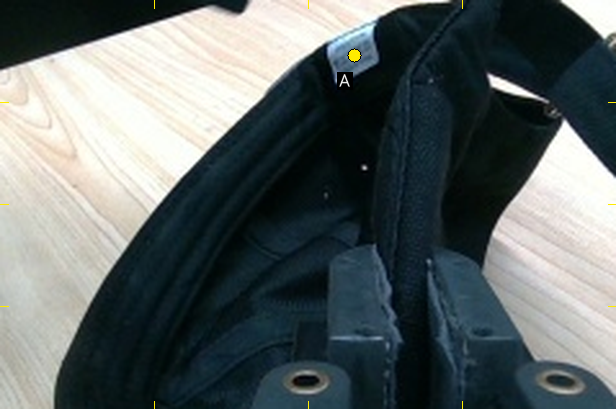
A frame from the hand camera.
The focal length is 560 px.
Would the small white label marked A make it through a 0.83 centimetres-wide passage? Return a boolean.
false
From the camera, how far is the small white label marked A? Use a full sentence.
The picture puts the small white label marked A at a depth of 22.3 centimetres.
